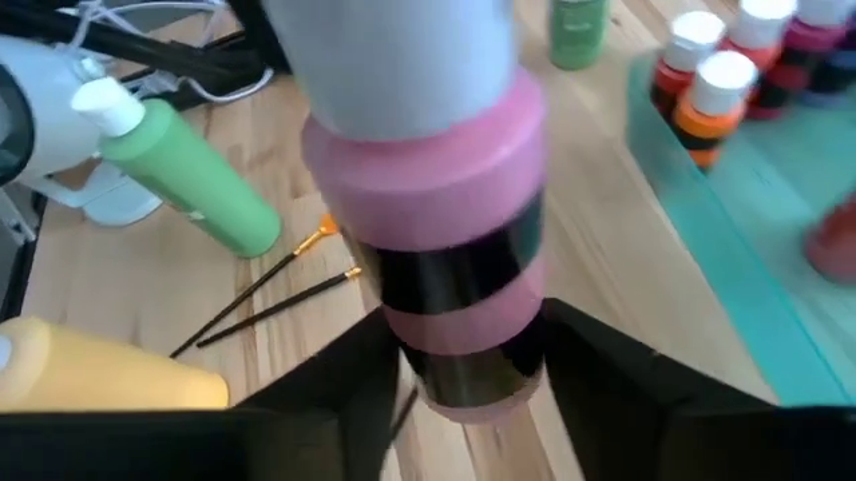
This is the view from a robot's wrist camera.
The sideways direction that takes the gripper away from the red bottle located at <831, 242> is left.
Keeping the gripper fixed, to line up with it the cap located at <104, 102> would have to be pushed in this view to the right.
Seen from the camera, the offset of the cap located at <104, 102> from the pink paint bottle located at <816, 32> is 16.4 inches to the left, 1.9 inches down and 0.8 inches back.
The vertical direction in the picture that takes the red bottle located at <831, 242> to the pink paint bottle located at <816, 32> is up.
